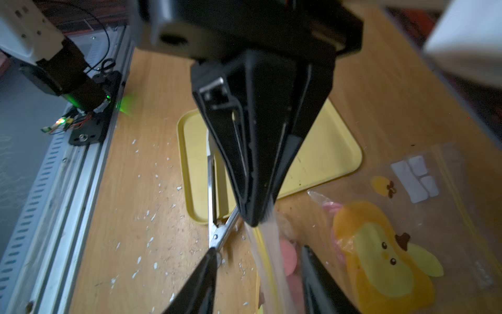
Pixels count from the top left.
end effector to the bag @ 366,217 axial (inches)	4.3
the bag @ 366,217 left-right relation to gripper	right
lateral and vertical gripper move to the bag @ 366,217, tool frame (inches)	5.7 to the right; 3.2 down
